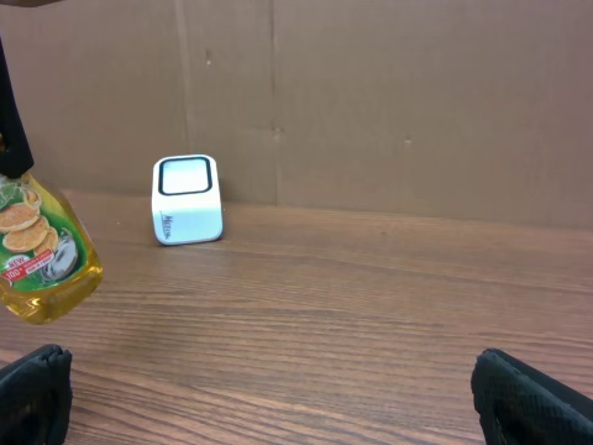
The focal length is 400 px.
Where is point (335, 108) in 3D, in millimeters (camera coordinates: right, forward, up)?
(55, 576, 164)

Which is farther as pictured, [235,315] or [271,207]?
[271,207]

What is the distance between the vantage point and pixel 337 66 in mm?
551

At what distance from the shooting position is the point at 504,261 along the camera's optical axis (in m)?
0.495

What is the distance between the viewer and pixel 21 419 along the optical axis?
0.076 meters

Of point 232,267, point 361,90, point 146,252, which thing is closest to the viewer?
point 232,267

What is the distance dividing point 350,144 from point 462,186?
172 millimetres

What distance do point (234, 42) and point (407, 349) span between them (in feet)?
1.521

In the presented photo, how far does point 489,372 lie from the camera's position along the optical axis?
0.293ft

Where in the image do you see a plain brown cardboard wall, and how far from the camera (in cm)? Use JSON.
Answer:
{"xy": [447, 100], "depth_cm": 54.1}

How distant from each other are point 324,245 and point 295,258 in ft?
0.164

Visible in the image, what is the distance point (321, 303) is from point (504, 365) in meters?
0.340

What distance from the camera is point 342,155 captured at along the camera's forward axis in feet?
1.976

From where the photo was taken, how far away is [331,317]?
401 millimetres

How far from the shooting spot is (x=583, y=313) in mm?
405

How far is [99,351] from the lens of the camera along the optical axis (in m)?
0.354

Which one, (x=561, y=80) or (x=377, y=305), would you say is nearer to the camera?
(x=377, y=305)

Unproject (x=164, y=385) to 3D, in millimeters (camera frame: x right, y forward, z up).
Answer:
(-107, 322, -132)
